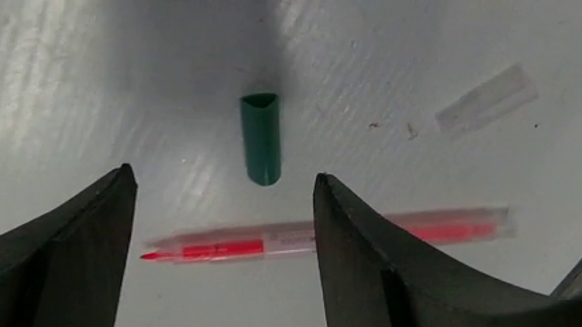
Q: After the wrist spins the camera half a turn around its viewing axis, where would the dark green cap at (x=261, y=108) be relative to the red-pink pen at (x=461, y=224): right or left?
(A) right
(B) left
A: A
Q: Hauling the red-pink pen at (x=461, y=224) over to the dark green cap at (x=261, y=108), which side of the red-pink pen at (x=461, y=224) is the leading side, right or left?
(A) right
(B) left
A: B
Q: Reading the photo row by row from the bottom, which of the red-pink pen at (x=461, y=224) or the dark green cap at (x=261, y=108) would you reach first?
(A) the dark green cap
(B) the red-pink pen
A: B
